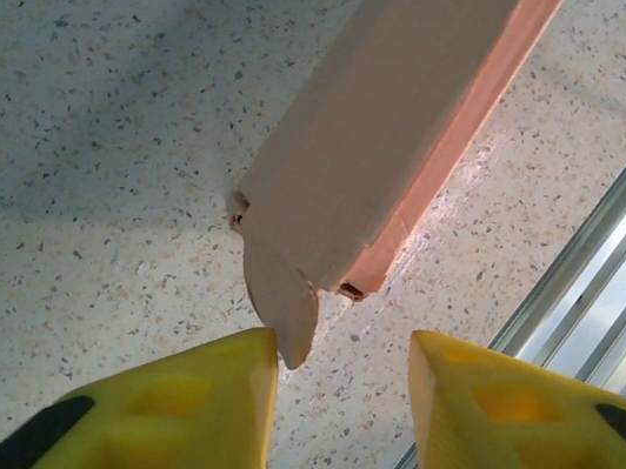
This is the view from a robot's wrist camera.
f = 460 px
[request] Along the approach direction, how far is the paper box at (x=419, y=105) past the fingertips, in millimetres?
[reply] 31
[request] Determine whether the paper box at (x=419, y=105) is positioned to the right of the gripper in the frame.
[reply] Yes.
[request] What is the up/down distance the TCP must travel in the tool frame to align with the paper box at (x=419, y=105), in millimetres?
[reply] 43 up
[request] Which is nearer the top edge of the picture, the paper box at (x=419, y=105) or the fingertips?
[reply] The paper box at (x=419, y=105).
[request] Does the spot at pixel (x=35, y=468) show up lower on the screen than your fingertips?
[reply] Yes.
